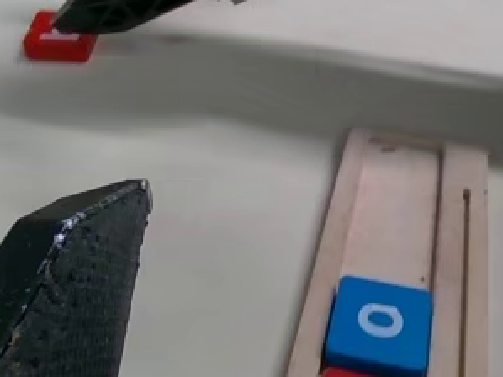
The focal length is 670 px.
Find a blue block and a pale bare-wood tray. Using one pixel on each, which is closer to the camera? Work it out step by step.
Blue block: at (379, 322), depth: about 21.0 cm
Pale bare-wood tray: at (406, 217), depth: about 26.0 cm
Depths: 21.0 < 26.0
Closer: blue block
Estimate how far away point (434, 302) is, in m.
0.226
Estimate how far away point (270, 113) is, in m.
0.302
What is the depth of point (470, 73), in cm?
34.7
